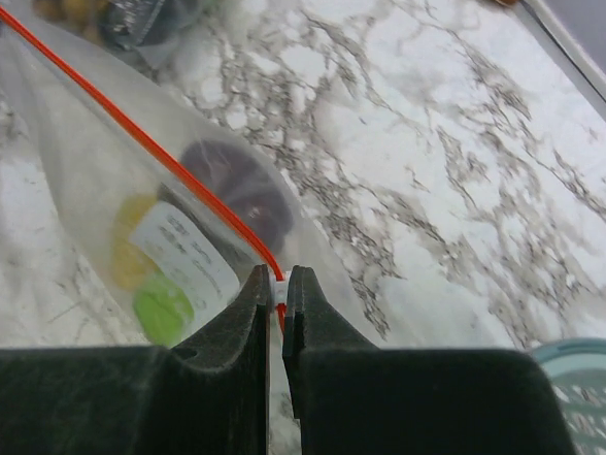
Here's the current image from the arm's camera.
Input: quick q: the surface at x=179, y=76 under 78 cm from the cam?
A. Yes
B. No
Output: A.
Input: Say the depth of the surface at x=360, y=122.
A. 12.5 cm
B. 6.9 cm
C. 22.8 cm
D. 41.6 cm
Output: D.
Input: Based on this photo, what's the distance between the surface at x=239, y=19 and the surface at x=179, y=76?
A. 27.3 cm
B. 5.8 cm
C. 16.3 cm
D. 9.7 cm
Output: D.
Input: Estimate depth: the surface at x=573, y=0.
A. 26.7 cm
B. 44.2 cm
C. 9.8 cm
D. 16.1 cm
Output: B.
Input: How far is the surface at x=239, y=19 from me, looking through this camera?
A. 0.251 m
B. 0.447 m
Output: B.
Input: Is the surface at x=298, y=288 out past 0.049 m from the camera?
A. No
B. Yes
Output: B.
